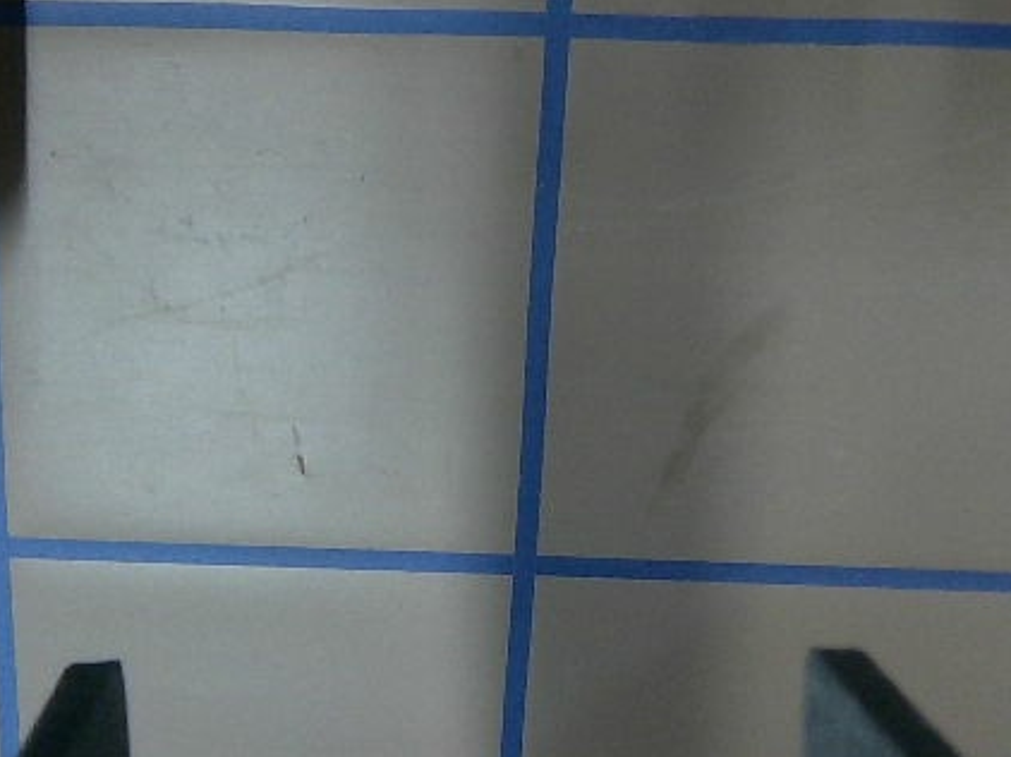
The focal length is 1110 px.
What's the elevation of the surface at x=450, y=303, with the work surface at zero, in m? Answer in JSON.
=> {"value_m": 0.000}
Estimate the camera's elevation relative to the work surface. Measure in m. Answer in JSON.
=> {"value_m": 0.459}
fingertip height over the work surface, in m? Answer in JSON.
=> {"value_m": 0.315}
